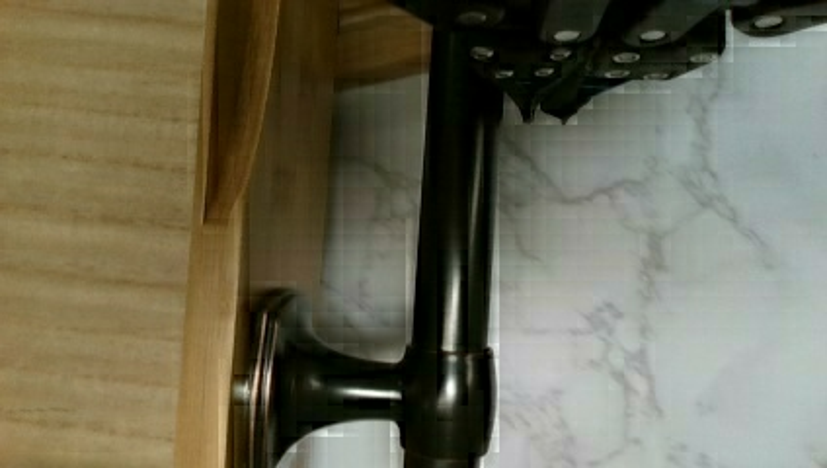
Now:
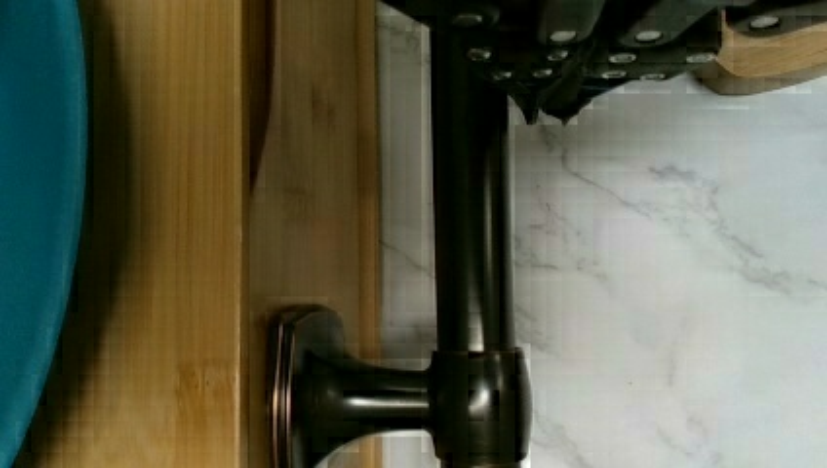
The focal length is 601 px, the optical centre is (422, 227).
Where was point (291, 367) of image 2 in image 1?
moved
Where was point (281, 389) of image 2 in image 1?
moved
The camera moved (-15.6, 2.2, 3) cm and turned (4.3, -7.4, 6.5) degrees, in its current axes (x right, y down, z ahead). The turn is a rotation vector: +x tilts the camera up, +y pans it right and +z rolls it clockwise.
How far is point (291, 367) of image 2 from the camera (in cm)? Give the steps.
In image 1: it moved, so can't triangulate
Depth: about 13.7 cm
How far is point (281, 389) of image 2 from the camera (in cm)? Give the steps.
In image 1: it moved, so can't triangulate
Depth: about 13.5 cm
